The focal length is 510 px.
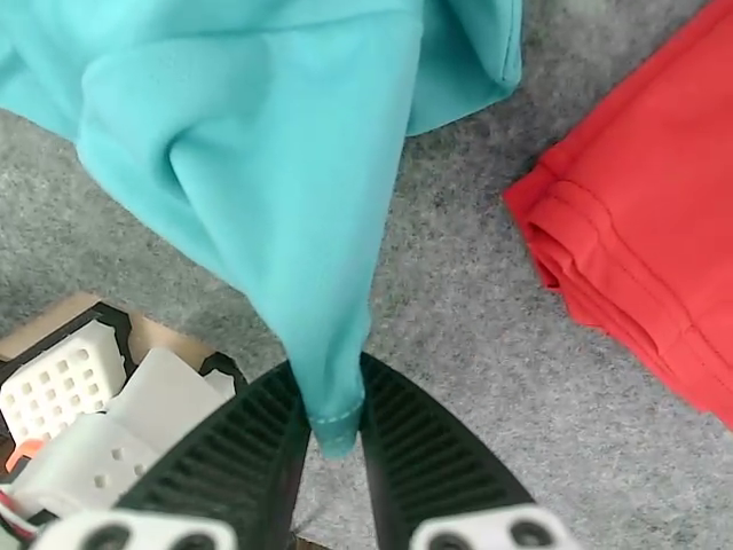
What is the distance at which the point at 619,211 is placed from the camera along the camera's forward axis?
17.0 cm

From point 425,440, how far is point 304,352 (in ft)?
0.106

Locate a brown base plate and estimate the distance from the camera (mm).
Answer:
[46,324], 229 mm

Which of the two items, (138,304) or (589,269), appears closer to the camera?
(589,269)

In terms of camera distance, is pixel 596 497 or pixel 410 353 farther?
pixel 596 497

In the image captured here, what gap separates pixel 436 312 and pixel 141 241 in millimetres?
127

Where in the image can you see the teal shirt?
(276, 150)

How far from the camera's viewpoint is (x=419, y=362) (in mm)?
237

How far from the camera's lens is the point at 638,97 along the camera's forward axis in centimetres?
16.6

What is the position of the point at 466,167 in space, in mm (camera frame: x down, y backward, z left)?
(-41, -199, -34)

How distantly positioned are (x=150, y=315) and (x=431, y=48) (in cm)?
15.8

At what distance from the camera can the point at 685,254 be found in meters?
0.189

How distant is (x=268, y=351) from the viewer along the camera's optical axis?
0.231 meters

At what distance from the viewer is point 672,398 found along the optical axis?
0.809ft

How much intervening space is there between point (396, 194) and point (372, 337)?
6.7 cm

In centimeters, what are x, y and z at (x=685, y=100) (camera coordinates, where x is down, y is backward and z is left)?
(-5.5, -16.2, -9.6)

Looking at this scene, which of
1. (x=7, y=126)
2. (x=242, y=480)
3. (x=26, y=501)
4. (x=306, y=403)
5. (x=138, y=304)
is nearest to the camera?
(x=242, y=480)

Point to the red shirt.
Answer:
[641, 241]

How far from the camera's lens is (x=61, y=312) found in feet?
0.742

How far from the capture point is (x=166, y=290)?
21.9 cm
